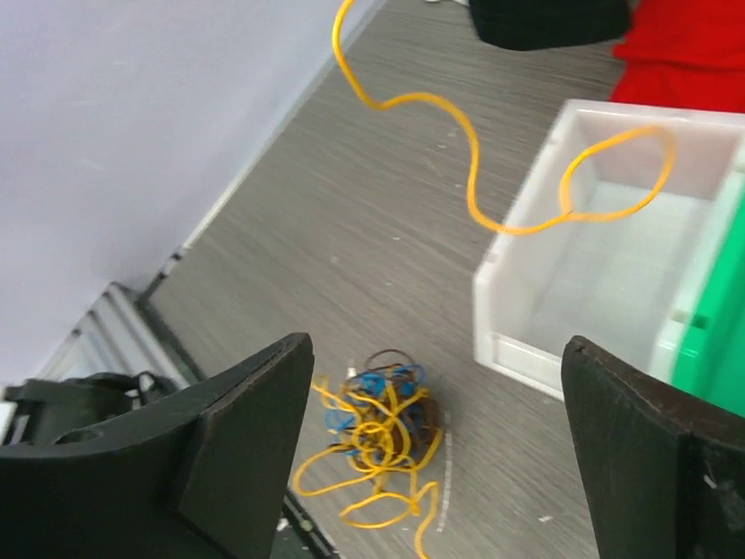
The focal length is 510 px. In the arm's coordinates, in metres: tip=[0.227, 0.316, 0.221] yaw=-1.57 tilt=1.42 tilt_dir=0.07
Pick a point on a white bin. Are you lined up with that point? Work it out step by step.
White bin: at (602, 282)
Spot straight below the gripper: (584, 467)
Gap right in the image: about 0.031 m
Gap up in the image: about 0.121 m
Image right, in the arm's axes = (cos(yaw), sin(yaw)) = (cos(-1.57), sin(-1.57)) = (0.001, -1.000)
Image up, in the arm's axes = (-sin(yaw), cos(yaw)) = (1.000, 0.001)
Move = gap right * image right + gap up * image up = 0.031 * (0.001, -1.000) + 0.121 * (1.000, 0.001) = (0.121, -0.031) m
Goal = tip + move = (0.227, 0.316) + (0.121, -0.031) = (0.348, 0.285) m
Length of the move = sqrt(0.121^2 + (-0.031)^2) = 0.125 m
Lined up (within 0.02 m)? 0.125 >= 0.02, so no
